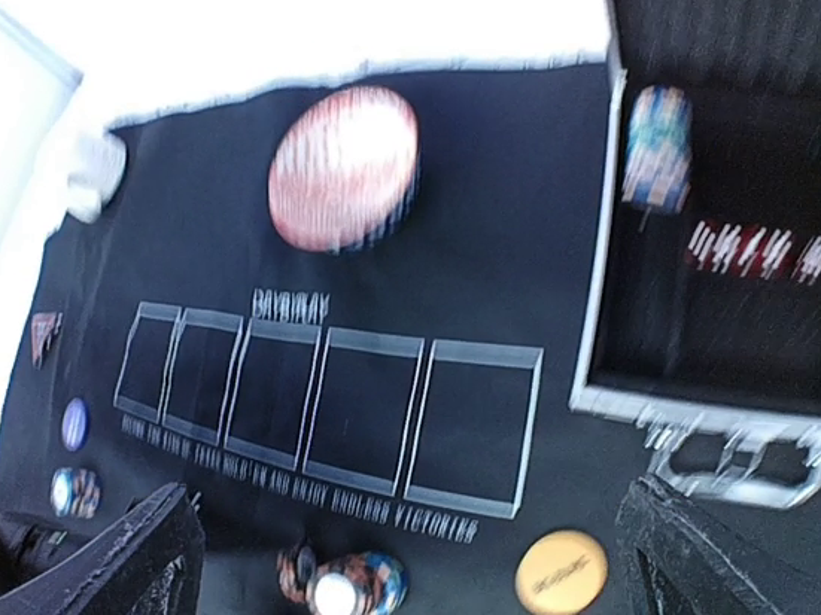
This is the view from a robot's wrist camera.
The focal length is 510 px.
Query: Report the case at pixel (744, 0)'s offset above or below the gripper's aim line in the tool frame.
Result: Up: 4.8 in
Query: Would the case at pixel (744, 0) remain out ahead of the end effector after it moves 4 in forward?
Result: Yes
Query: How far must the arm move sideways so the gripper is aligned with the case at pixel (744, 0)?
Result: Right: 6.9 in
